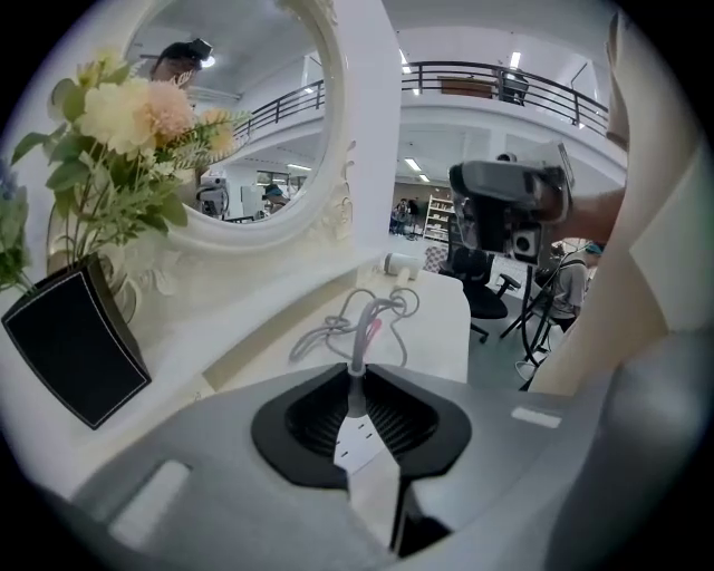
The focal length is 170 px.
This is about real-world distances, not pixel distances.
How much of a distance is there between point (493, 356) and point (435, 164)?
4686 millimetres

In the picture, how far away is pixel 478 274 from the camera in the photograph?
136.5cm

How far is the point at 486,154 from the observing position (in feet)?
7.490

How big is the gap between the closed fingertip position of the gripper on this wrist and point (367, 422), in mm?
129

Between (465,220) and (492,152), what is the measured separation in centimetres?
393.9

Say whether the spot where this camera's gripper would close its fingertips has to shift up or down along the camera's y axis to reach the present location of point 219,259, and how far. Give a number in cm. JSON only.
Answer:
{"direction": "up", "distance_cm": 9.4}

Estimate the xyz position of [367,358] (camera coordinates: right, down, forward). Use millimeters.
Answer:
(17, 126, 271)

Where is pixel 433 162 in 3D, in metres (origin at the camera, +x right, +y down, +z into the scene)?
(2.008, -3.252, 3.663)

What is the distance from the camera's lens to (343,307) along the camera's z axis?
393mm

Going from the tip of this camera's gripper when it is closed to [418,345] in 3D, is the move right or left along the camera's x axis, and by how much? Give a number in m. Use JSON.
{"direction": "right", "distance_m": 0.113}

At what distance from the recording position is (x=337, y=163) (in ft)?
1.323

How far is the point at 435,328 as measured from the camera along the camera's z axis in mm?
361

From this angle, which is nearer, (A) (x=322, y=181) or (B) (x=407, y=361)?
(B) (x=407, y=361)

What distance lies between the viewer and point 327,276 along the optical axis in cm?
33.1

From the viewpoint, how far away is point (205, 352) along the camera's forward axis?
0.457ft

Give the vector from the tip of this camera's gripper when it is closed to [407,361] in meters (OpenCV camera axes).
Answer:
(0.080, 0.082, 0.163)

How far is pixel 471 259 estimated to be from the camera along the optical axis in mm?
1364

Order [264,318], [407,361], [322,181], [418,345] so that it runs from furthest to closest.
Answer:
[322,181] > [418,345] > [407,361] > [264,318]

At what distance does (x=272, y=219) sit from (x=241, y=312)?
0.201 meters

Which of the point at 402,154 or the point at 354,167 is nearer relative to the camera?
the point at 354,167

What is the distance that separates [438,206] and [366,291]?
5.075 metres

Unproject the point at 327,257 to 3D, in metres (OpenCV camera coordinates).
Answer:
(-0.083, -0.076, 0.453)

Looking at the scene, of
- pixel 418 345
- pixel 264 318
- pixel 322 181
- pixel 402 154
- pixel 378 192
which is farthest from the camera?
pixel 402 154

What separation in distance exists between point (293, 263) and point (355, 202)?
35.0 centimetres

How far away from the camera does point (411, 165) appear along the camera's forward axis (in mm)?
4017

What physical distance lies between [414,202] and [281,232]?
5176 millimetres

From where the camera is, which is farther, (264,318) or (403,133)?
(403,133)
